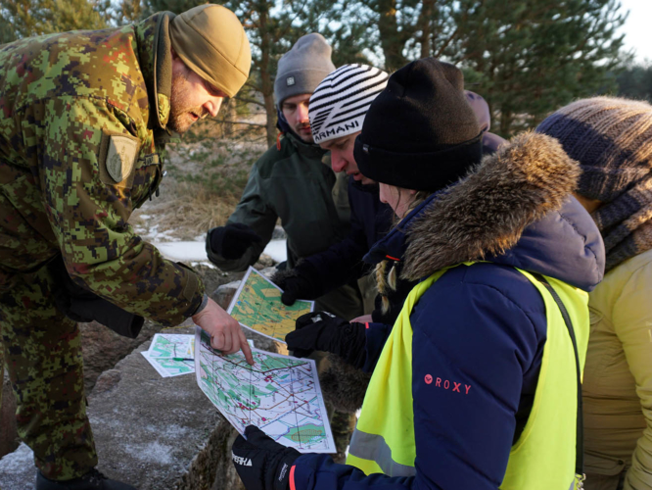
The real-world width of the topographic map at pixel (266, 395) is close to 0.6 feet.
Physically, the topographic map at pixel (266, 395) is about 1.1 feet in length.
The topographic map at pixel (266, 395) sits 4.4 feet from the camera.
